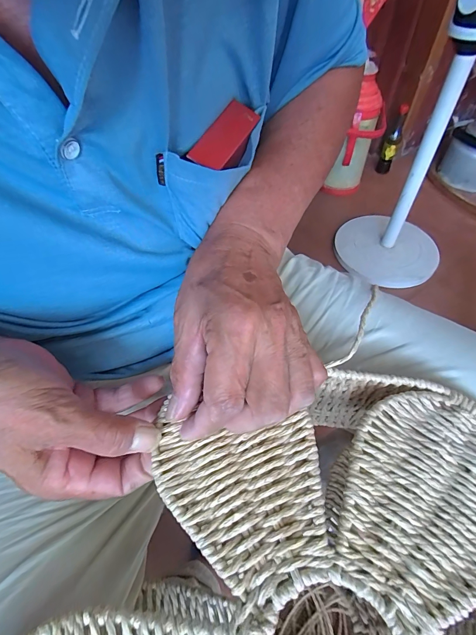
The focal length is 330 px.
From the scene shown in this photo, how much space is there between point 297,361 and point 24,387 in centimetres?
15.9

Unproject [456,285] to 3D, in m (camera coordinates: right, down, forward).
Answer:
(0.640, -0.093, 0.956)

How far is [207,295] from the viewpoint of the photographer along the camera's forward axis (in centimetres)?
20.2

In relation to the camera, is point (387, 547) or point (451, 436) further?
point (451, 436)

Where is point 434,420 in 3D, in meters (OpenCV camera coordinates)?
(0.140, 0.073, 0.233)

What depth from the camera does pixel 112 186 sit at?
0.199 m

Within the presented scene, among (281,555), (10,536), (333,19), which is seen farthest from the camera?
(333,19)

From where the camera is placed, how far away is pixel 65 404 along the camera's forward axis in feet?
0.625

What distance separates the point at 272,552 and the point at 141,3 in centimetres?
28.8

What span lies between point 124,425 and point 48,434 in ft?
0.137

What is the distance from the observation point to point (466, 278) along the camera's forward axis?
3.191ft

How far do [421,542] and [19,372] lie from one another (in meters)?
0.253

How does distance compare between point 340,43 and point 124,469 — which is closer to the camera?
point 124,469

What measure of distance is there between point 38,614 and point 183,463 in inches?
4.43

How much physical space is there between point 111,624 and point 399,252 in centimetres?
102.3

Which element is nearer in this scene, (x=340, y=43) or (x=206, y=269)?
(x=206, y=269)

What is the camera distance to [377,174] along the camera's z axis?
1278 millimetres

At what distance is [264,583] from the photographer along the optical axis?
17.9cm

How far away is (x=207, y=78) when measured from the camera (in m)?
0.196

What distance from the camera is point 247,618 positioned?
17.1cm

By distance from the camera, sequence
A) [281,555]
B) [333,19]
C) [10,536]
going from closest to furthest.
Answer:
1. [281,555]
2. [10,536]
3. [333,19]

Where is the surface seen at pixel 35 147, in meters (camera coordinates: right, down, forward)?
(-0.106, -0.090, 0.171)

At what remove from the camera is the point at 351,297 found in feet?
1.084
